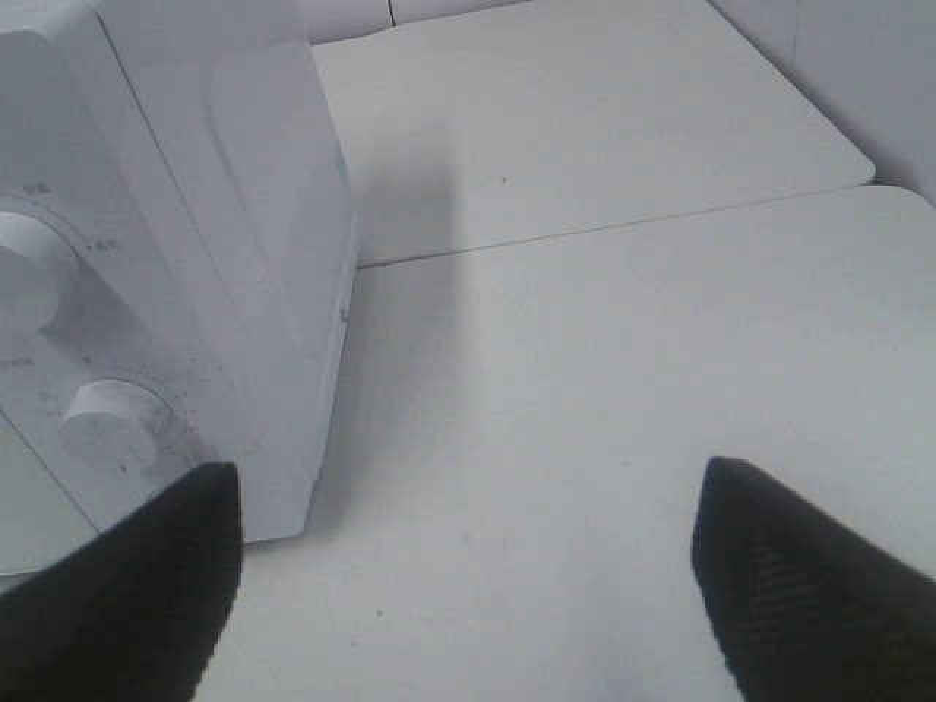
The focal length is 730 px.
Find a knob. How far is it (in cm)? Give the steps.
Position in the image: (114, 424)
Endpoints: (99, 466), (131, 383)
Span in the image = √((131 - 99)² + (466 - 383)²) = 89 px
True span ≈ 3.6 cm
Distance from the camera = focal length × true span / span in the image = 730 × 3.6 / 89 = 29.5 cm
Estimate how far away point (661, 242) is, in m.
0.525
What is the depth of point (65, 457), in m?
0.309
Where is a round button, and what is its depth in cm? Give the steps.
Position in the image: (37, 259)
Endpoints: (39, 221), (39, 328)
Span in the image = 328 - 221 = 107 px
True span ≈ 3.6 cm
Distance from the camera = focal length × true span / span in the image = 730 × 3.6 / 107 = 24.6 cm
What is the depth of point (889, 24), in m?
0.523
